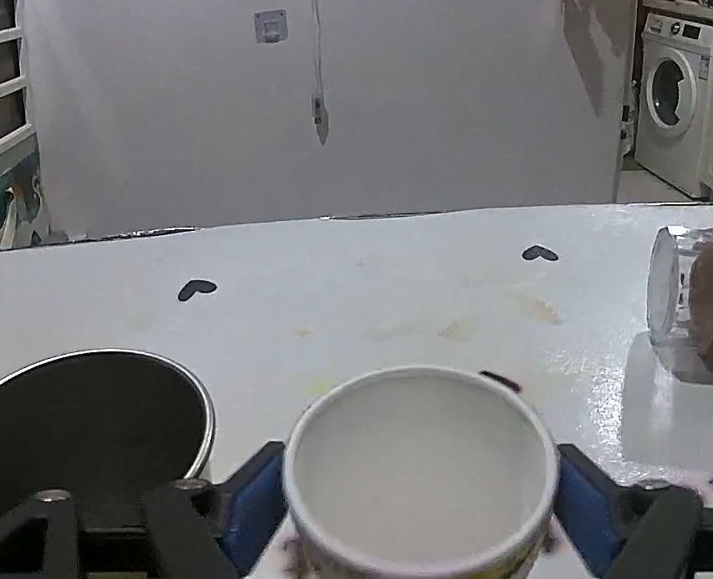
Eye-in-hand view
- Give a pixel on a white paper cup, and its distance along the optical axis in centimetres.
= column 418, row 482, 14.7 centimeters
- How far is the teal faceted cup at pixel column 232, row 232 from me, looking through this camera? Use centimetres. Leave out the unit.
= No teal faceted cup in this image
